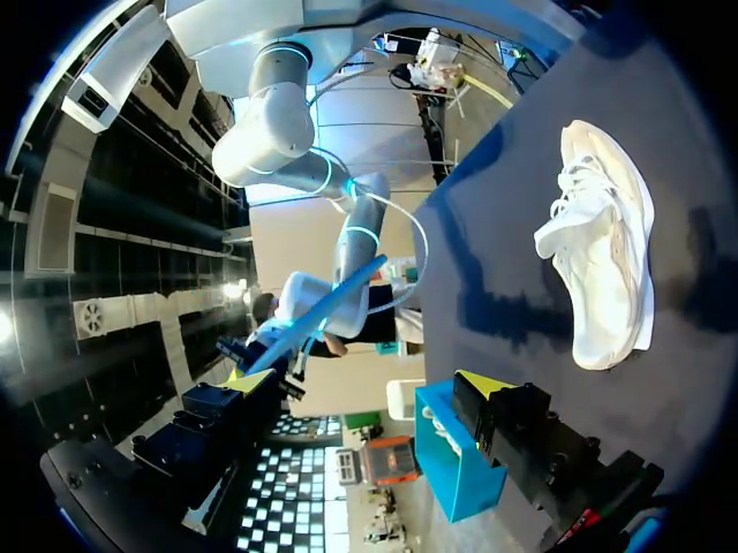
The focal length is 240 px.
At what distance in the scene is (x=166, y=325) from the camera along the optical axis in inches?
157.36

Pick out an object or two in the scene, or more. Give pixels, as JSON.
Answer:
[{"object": "sneaker", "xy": [600, 254]}]

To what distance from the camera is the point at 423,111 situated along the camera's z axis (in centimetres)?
215.8

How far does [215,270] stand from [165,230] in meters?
2.246

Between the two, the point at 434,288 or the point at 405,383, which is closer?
the point at 434,288

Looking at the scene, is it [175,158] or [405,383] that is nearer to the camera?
[405,383]

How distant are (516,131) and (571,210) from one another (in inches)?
12.33

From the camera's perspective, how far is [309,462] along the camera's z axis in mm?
5550

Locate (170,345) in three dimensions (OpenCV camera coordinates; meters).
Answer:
(-4.461, 1.426, 4.056)

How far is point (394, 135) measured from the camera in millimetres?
2171

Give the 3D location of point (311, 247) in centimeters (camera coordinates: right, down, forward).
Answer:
(-50.7, -32.3, 219.2)

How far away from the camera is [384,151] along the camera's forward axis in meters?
2.172

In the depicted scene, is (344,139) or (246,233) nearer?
(344,139)

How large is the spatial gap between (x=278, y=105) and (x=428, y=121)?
2498mm

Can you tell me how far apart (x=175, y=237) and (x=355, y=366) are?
199.02 inches

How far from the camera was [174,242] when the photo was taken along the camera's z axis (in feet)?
14.036

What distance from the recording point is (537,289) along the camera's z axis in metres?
0.353

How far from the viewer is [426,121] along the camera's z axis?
217.1 cm
